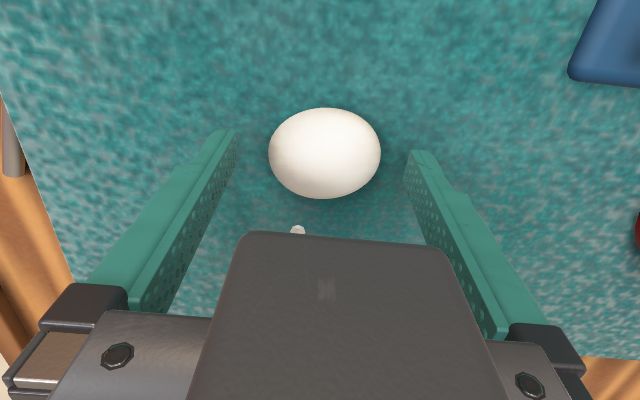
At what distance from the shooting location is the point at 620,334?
26.4 cm

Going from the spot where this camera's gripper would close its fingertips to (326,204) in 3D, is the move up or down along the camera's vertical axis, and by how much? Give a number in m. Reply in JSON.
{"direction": "down", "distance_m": 0.024}

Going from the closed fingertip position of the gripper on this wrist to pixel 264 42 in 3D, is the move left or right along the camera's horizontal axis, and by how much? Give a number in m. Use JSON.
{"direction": "left", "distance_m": 0.026}

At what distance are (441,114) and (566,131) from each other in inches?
2.58

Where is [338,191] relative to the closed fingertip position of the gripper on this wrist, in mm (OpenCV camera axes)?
(8, 17, 12)

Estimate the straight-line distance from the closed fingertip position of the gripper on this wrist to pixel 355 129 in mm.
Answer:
20

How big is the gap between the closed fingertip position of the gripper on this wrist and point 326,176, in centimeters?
1.0

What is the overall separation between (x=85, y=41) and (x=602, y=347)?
0.395 metres

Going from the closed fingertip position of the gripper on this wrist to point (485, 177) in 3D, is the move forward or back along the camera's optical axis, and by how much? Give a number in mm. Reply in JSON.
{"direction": "forward", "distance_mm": 26}

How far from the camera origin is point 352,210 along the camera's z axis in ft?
0.679

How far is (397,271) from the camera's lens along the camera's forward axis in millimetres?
46

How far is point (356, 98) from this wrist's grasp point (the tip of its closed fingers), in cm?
3.3

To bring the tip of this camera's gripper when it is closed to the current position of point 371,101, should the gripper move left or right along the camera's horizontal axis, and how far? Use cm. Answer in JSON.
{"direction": "right", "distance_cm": 2.4}

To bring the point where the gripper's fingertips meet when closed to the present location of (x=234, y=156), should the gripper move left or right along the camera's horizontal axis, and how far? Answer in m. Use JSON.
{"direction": "left", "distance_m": 0.040}

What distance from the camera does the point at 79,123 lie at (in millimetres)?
180

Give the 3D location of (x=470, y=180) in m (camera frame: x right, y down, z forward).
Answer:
(0.084, -0.011, 0.194)

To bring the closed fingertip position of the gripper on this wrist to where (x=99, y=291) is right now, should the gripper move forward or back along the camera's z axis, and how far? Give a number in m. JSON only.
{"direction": "back", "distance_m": 0.093}

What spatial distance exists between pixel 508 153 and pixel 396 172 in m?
0.059

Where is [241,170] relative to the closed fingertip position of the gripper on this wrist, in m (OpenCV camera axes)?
(-0.045, 0.005, 0.026)

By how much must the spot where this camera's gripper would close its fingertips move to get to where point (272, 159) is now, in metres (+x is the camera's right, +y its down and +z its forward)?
(-0.026, 0.000, 0.012)
